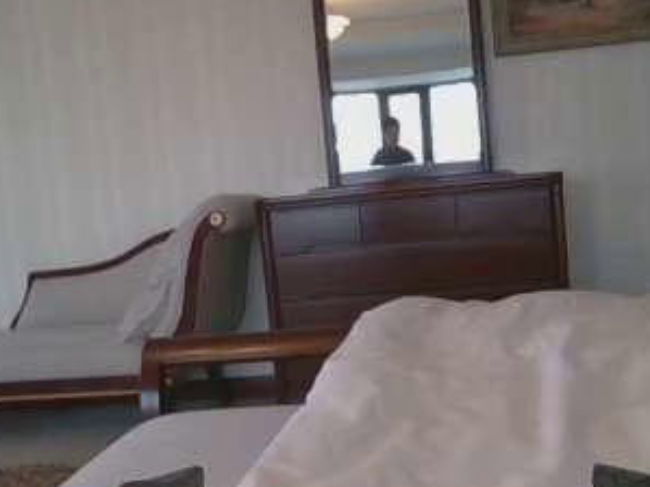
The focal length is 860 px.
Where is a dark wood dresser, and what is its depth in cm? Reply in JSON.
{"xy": [353, 248], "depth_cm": 329.9}
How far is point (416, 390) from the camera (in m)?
0.980
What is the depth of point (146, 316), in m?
3.244
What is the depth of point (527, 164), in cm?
365.4
